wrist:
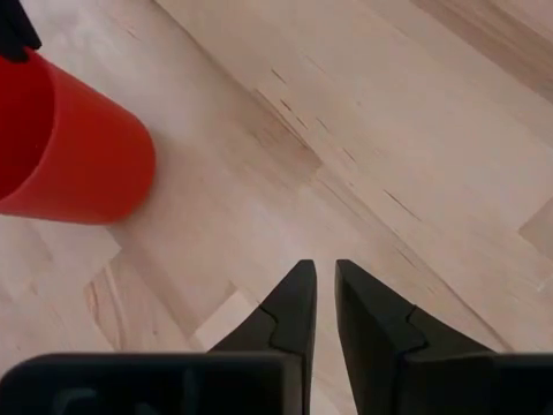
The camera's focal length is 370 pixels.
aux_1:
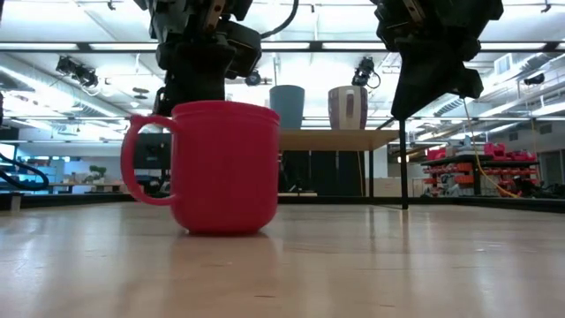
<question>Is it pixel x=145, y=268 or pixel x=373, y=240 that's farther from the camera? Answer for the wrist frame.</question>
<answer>pixel x=145, y=268</answer>
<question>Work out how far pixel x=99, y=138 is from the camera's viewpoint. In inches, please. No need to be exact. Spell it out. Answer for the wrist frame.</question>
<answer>eight inches</answer>
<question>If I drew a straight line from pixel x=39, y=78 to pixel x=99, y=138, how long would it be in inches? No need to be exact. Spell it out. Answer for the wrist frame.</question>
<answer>two inches</answer>
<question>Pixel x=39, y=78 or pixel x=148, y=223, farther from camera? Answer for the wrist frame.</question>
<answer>pixel x=148, y=223</answer>
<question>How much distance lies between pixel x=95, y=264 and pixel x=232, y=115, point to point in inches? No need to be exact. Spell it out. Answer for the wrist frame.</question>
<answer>six inches</answer>
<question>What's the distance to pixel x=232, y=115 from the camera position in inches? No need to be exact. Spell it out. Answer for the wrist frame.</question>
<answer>ten inches</answer>
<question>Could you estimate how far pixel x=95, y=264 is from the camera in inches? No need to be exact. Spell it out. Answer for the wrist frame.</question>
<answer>eleven inches</answer>
